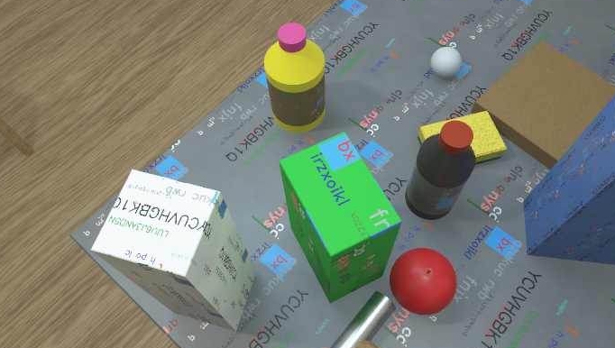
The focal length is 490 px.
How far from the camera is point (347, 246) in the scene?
0.382 m

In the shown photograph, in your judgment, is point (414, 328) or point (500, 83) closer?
point (414, 328)

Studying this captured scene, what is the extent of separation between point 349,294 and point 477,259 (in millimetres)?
148

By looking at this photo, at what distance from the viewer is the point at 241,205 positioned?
0.579 m

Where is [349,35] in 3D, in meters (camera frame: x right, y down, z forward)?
(0.060, -0.198, 0.696)

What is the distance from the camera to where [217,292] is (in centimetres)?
41.2

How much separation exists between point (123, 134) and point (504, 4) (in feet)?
3.585

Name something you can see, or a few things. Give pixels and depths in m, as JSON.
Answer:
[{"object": "bottle", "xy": [441, 171], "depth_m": 0.470}, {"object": "box", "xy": [339, 215], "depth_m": 0.394}]

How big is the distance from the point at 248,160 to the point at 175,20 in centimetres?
118.5

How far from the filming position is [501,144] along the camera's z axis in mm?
575

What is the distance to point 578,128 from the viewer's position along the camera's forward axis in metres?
0.583

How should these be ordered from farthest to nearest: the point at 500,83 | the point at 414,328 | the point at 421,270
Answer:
the point at 500,83 > the point at 414,328 > the point at 421,270

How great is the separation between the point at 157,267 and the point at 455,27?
0.553 meters

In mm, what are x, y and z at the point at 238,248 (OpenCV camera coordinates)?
(-63, 68, 444)

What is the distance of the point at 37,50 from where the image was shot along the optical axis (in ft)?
5.191

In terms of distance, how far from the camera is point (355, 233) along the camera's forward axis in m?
0.387

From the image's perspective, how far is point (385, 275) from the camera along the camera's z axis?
1.748 feet
